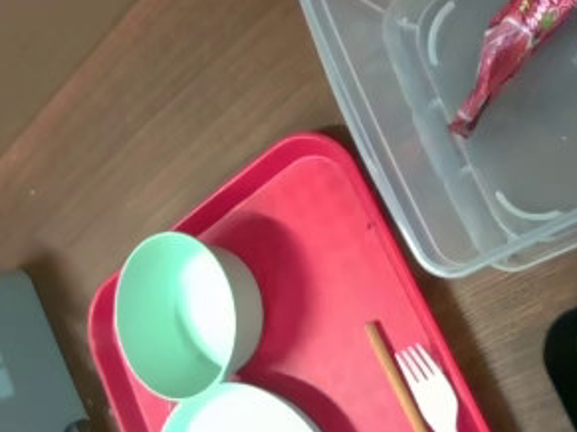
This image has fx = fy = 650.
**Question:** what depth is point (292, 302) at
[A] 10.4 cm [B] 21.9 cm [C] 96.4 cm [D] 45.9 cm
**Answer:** [D] 45.9 cm

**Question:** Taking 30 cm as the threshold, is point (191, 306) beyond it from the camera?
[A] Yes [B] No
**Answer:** [A] Yes

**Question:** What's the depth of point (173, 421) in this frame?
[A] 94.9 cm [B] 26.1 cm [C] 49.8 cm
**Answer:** [C] 49.8 cm

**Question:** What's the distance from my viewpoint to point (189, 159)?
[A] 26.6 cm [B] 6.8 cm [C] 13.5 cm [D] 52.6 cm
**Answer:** [D] 52.6 cm

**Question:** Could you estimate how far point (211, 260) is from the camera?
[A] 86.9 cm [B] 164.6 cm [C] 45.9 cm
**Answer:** [C] 45.9 cm

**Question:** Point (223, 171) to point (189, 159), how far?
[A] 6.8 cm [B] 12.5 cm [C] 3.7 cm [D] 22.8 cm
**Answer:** [C] 3.7 cm

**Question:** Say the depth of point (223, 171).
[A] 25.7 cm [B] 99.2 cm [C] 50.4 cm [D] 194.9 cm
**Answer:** [C] 50.4 cm

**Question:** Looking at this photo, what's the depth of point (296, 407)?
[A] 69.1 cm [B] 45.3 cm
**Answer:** [B] 45.3 cm

